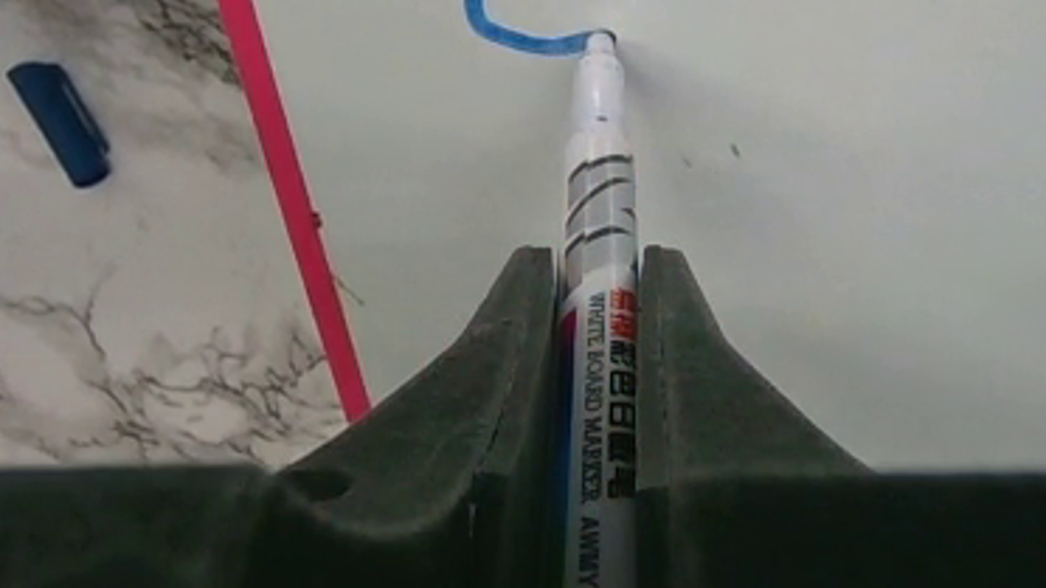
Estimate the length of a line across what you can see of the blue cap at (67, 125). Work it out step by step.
True size ≈ 4.1 cm
Opposite edges: (31, 63), (100, 182)
Size in pixels = √((100 - 31)² + (182 - 63)²) = 138 px
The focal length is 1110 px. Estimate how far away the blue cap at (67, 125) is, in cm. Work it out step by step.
Distance = focal length × true size / size in pixels = 1110 × 4.1 / 138 = 33.0 cm
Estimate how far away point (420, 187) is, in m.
0.22
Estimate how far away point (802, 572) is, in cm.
3.5
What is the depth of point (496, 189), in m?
0.22
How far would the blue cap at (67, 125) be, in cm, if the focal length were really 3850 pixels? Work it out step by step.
Distance = focal length × true size / size in pixels = 3850 × 4.1 / 138 = 114.4 cm
